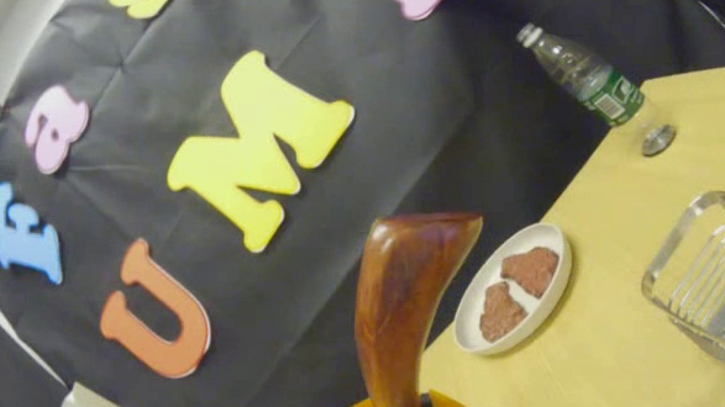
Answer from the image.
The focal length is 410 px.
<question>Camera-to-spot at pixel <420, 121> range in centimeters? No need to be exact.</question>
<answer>The z-distance from the camera to the spot at pixel <420, 121> is 67 centimeters.</answer>
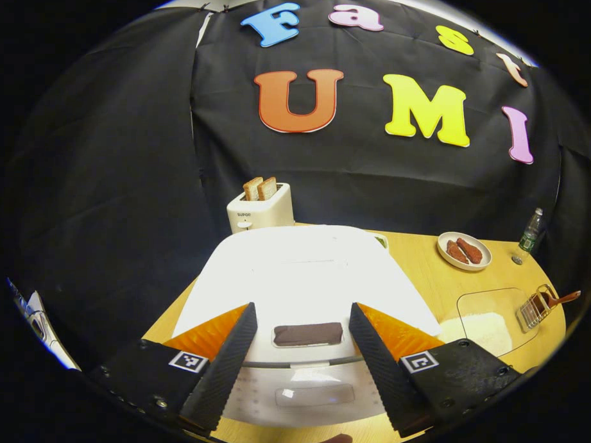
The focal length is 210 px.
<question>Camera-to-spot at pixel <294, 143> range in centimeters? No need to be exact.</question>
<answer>The z-distance from the camera to the spot at pixel <294, 143> is 68 centimeters.</answer>
